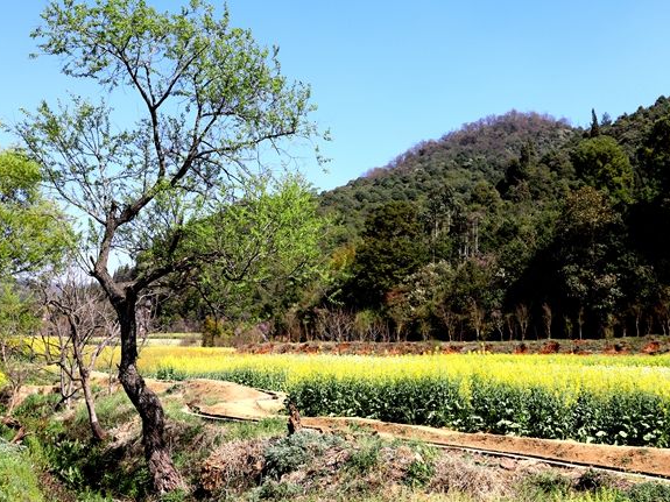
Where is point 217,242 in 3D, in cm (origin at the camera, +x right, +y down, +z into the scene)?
(-199, -14, 1066)

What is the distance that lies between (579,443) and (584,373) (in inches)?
121

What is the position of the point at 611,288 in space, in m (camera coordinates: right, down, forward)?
(15.06, 2.03, 33.67)

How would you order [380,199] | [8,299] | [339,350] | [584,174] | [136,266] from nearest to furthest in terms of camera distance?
[136,266] → [8,299] → [339,350] → [584,174] → [380,199]

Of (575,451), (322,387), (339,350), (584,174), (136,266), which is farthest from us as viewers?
(584,174)

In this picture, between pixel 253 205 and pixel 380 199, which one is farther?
pixel 380 199

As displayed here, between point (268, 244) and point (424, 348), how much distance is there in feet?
85.9

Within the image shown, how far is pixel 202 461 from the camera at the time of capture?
40.6 feet

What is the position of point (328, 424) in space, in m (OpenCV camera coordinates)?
(-0.15, 3.88, 13.98)

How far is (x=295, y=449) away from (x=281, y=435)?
1487mm

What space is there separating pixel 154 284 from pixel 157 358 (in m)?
21.7

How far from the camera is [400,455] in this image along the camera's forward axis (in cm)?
941

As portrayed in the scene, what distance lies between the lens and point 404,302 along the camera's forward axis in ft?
151

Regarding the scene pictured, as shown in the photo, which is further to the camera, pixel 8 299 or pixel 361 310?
pixel 361 310

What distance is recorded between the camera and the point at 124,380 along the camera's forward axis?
1104 centimetres

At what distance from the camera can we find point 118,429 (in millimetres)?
15599

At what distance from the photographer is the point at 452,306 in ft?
139

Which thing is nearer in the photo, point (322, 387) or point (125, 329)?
point (125, 329)

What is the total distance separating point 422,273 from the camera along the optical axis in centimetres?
4783

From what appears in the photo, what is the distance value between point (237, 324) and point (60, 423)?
29.6 ft

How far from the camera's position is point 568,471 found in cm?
872

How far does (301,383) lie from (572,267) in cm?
2389

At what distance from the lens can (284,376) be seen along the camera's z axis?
20.3 m
